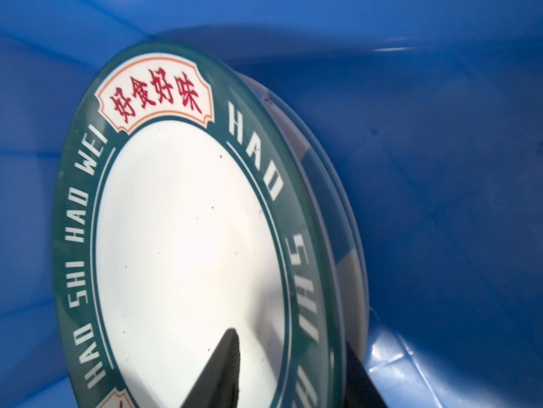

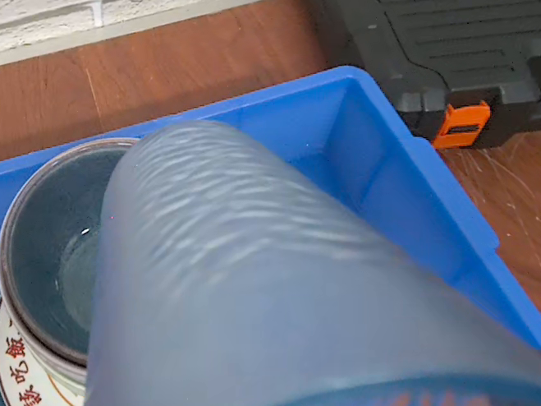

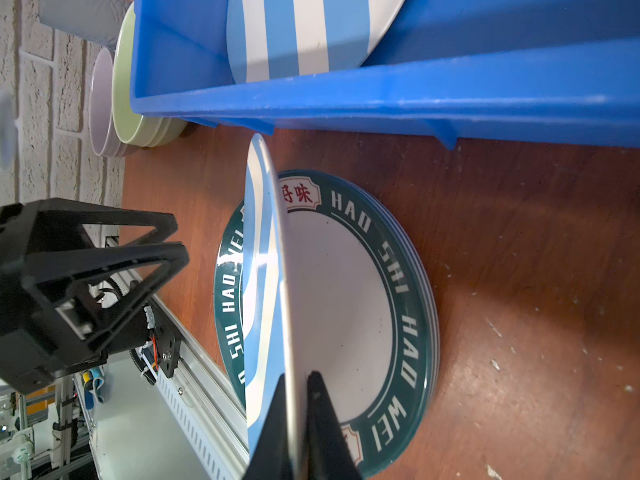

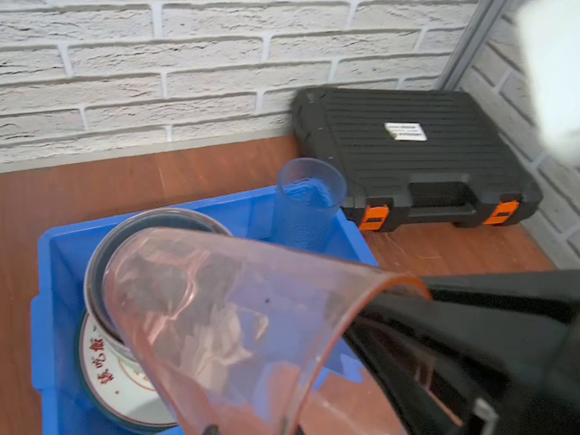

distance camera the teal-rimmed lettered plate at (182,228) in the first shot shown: That's 13.4 centimetres.
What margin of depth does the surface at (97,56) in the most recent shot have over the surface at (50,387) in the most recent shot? About 23.1 centimetres.
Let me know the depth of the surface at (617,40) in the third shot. Around 5.8 centimetres.
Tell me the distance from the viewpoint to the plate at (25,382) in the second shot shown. I'd say 37.5 centimetres.
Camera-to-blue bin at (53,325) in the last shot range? Around 32.6 centimetres.
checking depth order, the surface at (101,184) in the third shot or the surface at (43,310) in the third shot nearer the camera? The surface at (43,310) in the third shot is closest.
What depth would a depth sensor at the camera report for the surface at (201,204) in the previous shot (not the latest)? Close to 34.5 centimetres.
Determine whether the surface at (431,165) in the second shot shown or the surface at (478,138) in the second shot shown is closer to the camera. The surface at (431,165) in the second shot shown is closer to the camera.
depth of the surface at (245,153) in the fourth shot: The surface at (245,153) in the fourth shot sits about 66.1 centimetres away.
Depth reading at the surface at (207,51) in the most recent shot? The depth is 58.9 centimetres.
